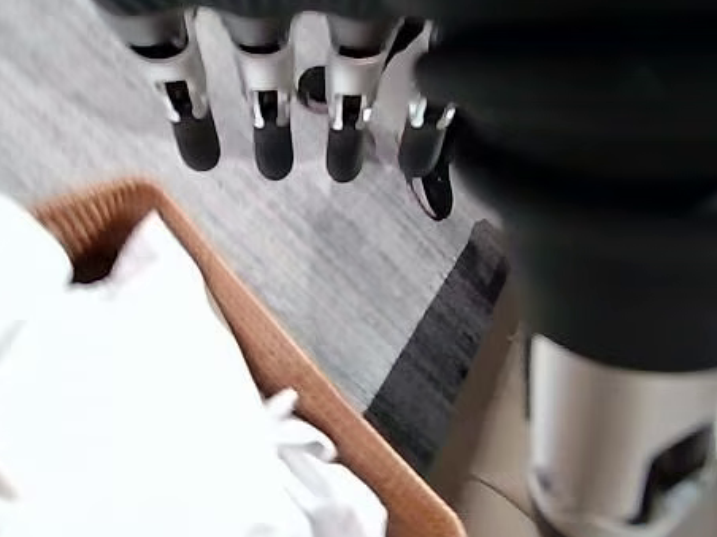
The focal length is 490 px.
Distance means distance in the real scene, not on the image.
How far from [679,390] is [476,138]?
0.039m

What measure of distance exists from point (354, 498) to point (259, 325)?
0.473 ft

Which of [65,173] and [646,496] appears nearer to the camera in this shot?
[646,496]

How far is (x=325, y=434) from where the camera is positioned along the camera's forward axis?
0.373 metres

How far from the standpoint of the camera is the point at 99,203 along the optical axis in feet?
1.175

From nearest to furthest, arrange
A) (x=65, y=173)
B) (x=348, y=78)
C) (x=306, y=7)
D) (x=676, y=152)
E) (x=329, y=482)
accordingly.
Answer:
(x=676, y=152) → (x=306, y=7) → (x=348, y=78) → (x=329, y=482) → (x=65, y=173)

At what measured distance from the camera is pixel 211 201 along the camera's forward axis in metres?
0.638

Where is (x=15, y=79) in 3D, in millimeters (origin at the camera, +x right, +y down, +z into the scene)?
(-375, -205, 546)

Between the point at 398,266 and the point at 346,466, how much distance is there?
17.35 inches

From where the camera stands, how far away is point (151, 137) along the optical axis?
0.616m

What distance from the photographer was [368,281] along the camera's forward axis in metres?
0.735

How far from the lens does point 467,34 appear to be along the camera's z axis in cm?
5.8

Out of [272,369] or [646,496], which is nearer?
[646,496]

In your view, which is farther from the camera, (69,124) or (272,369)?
(69,124)

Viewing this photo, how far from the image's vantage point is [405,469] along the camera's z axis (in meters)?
0.363

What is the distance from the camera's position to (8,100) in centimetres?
53.0

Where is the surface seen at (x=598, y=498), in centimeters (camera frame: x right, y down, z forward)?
(3.5, 3.4, 7.2)

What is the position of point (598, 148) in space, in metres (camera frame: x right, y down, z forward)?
(0.024, -0.012, 0.054)

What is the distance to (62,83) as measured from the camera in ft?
1.887

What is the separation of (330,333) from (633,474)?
600 millimetres

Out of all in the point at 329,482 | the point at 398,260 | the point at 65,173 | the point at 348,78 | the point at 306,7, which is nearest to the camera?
the point at 306,7
